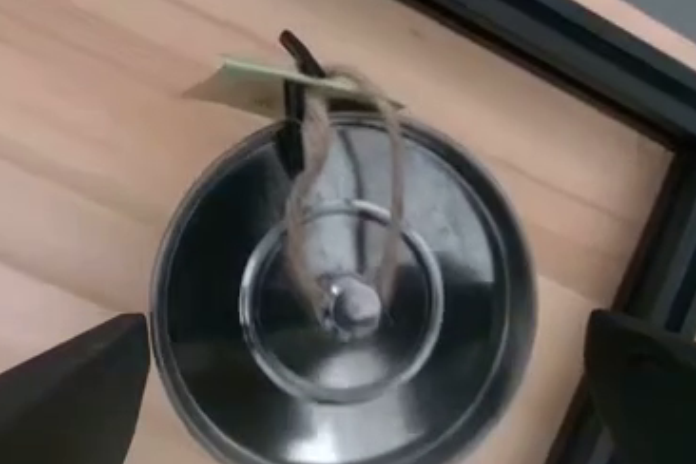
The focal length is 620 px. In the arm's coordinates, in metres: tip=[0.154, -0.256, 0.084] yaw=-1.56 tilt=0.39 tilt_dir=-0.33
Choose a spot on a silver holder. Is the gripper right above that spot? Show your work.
Silver holder: at (345, 309)
Spot straight below the gripper: (361, 329)
Offset right in the picture ≈ -0.003 m
Offset up in the picture ≈ 0.004 m
Picture right, in the arm's axes = (cos(yaw), sin(yaw)) = (cos(-1.56), sin(-1.56)) = (0.011, -1.000)
Picture up, in the arm's axes = (-sin(yaw), cos(yaw)) = (1.000, 0.011)
Move = offset right * picture right + offset up * picture up = -0.003 * (0.011, -1.000) + 0.004 * (1.000, 0.011) = (0.004, 0.003) m
Goal = tip + move = (0.154, -0.256) + (0.004, 0.003) = (0.158, -0.253) m
Distance to move = sqrt(0.004^2 + 0.003^2) = 0.005 m
Lined up (within 0.02 m)? 0.005 < 0.02, so yes
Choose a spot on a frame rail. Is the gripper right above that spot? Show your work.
Frame rail: at (641, 295)
Spot straight below the gripper: (361, 329)
Offset right in the picture ≈ 0.120 m
Offset up in the picture ≈ -0.003 m
Picture right, in the arm's axes = (cos(yaw), sin(yaw)) = (cos(-1.56), sin(-1.56)) = (0.011, -1.000)
Picture up, in the arm's axes = (-sin(yaw), cos(yaw)) = (1.000, 0.011)
Move = offset right * picture right + offset up * picture up = 0.120 * (0.011, -1.000) + (-0.003) * (1.000, 0.011) = (-0.002, -0.120) m
Goal = tip + move = (0.154, -0.256) + (-0.002, -0.120) = (0.152, -0.376) m
Distance to move = sqrt((-0.002)^2 + (-0.120)^2) = 0.120 m
Lined up (within 0.02 m)? 0.120 >= 0.02, so no
